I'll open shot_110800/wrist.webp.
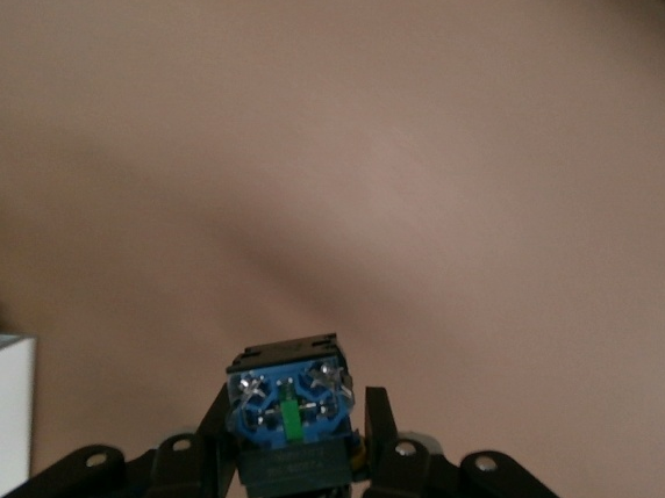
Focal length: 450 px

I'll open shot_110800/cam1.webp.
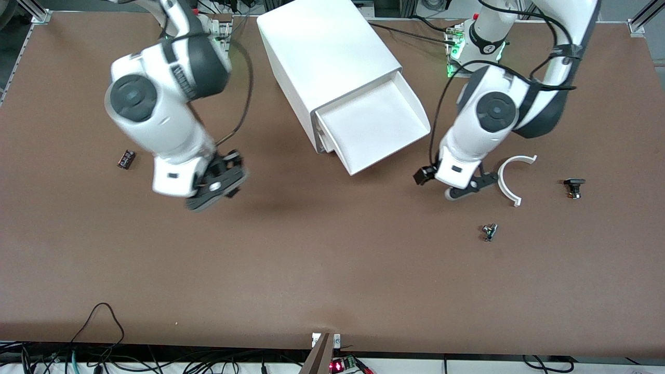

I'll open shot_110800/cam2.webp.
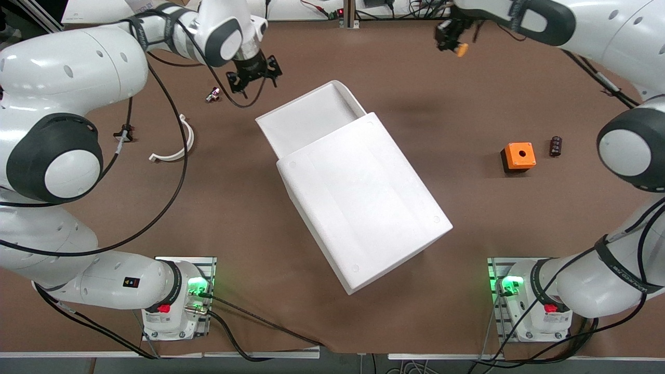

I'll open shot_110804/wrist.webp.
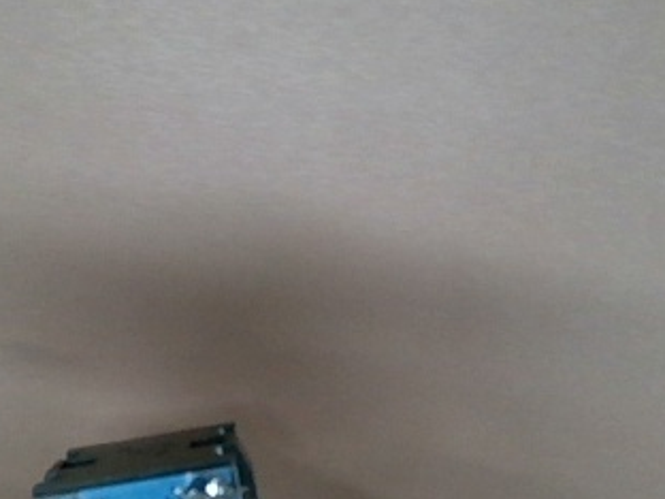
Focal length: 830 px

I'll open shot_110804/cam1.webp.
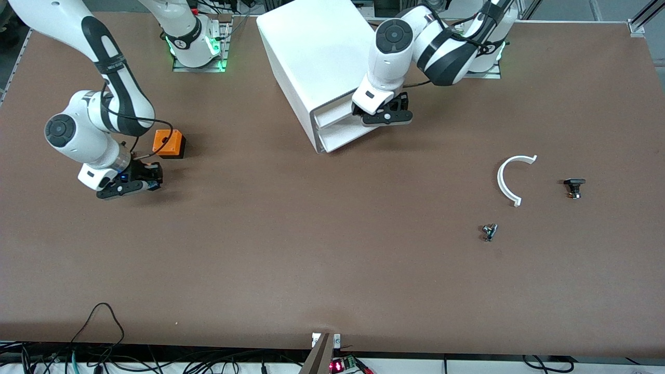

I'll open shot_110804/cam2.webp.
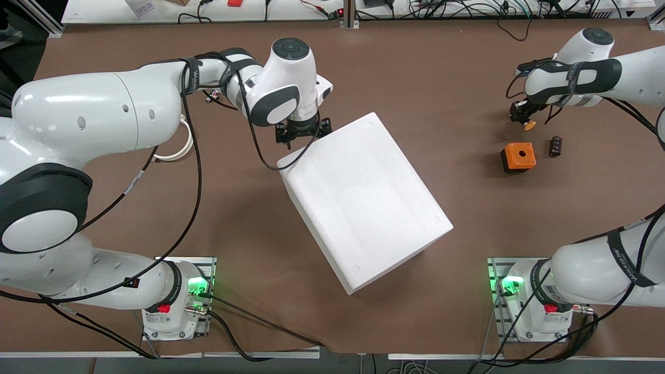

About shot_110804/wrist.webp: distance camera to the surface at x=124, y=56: 0.180 m
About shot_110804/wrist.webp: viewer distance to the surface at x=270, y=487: 0.195 m
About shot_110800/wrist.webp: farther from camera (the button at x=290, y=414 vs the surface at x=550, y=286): The surface at x=550, y=286
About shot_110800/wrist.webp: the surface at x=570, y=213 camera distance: 0.418 m
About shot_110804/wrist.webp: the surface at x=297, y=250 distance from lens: 0.189 m
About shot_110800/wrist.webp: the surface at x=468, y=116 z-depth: 0.412 m
